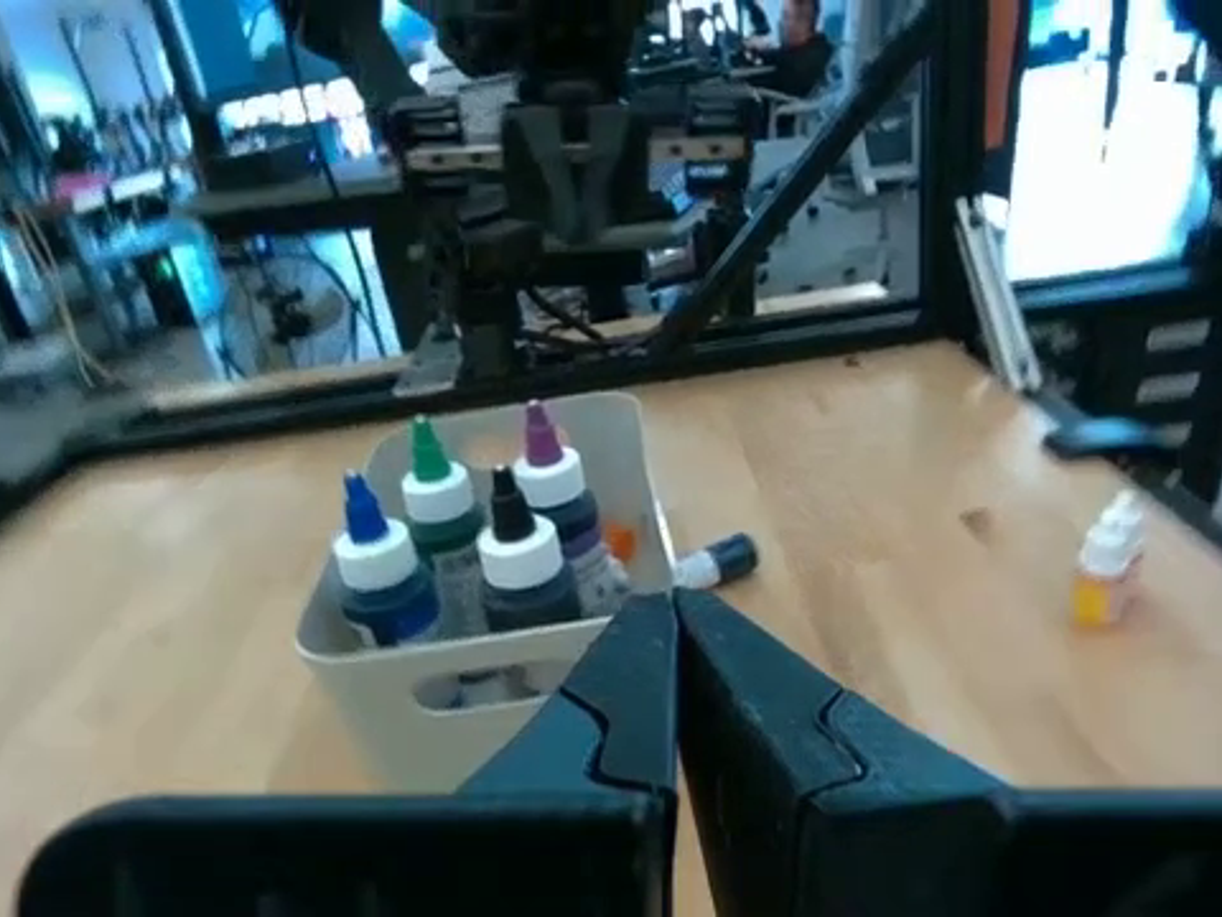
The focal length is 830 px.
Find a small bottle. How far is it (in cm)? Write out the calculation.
Pixel: (1108, 559)
Edge pixels: (1099, 625), (1121, 492)
Span in the image = sqrt((1121 - 1099)^2 + (625 - 492)^2) = 135 px
Physical span: about 5.6 cm
Distance = focal length * physical span / span in the image = 830 * 5.6 / 135 = 34.4 cm
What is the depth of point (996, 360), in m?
0.576
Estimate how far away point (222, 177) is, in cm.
115.2
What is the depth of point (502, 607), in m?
0.279
